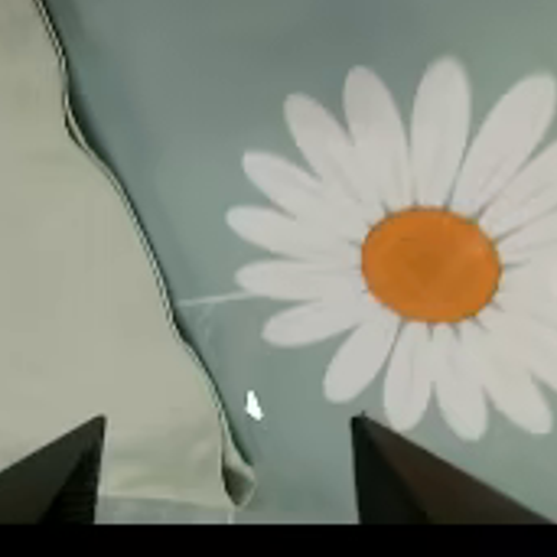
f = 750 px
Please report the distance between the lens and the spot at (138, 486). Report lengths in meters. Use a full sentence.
The spot at (138, 486) sits 0.304m from the camera.
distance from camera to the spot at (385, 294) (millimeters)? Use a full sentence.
The camera is separated from the spot at (385, 294) by 230mm.
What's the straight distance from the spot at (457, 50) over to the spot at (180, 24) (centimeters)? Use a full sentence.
The spot at (457, 50) and the spot at (180, 24) are 7.6cm apart.
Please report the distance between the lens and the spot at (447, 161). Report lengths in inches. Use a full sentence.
Seen from the camera, the spot at (447, 161) lies at a depth of 8.1in.
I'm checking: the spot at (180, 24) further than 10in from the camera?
no
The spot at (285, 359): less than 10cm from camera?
no
